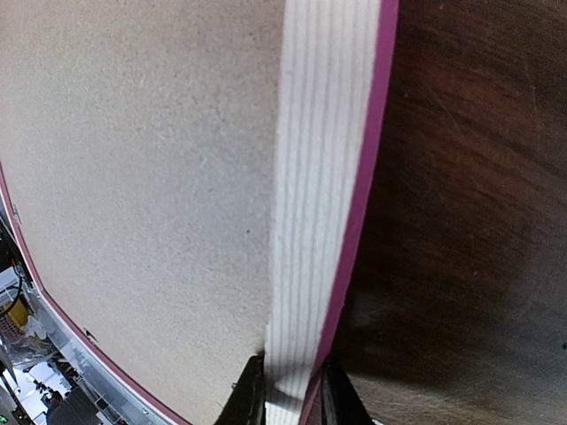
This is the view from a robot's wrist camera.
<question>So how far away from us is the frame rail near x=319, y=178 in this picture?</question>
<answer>5.4 centimetres</answer>
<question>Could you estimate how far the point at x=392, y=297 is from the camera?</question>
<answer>6.7 centimetres</answer>
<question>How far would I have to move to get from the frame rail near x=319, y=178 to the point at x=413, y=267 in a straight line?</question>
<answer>2.9 centimetres</answer>
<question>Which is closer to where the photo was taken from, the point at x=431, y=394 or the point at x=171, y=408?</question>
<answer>the point at x=431, y=394</answer>
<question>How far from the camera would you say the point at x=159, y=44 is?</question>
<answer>6.9 centimetres</answer>
